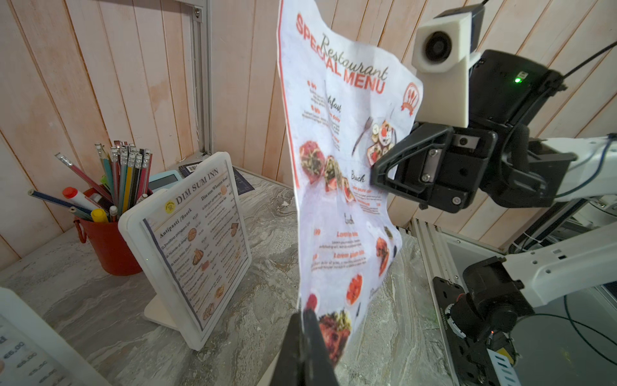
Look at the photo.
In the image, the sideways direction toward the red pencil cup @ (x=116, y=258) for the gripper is left.
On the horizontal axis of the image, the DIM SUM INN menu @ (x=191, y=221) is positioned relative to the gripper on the left.
